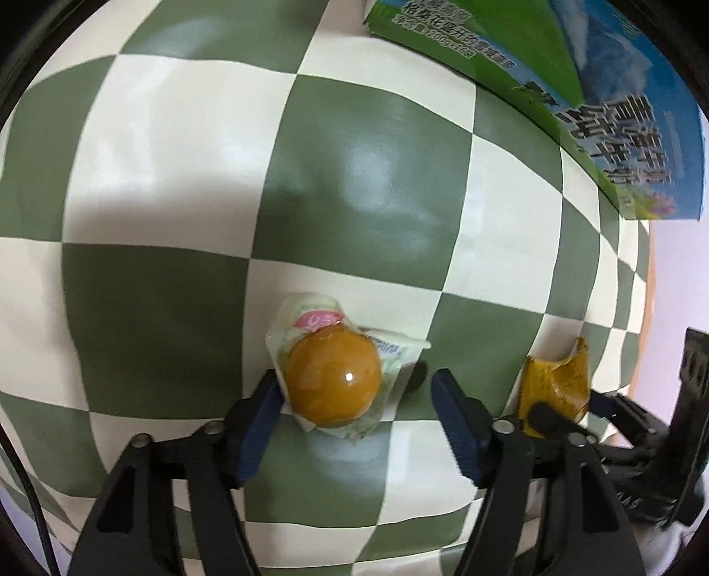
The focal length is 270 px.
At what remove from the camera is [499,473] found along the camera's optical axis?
0.049 m

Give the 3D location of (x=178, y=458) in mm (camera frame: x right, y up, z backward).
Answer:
(-48, -43, -52)

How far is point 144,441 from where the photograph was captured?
53mm

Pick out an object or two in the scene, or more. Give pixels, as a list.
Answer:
- clear wrapper [333,383]

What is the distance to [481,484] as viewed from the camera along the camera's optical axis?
0.056m

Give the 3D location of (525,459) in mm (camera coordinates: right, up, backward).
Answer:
(43, -41, -50)

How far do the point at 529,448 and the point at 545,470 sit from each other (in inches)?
0.52

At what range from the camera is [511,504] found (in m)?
0.040

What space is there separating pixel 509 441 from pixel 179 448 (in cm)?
9.2

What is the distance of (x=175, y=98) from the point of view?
0.061 metres

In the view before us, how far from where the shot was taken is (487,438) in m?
0.064

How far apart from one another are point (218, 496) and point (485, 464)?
0.067 meters

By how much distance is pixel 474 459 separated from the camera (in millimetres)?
62

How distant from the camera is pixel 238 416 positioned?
6.9cm
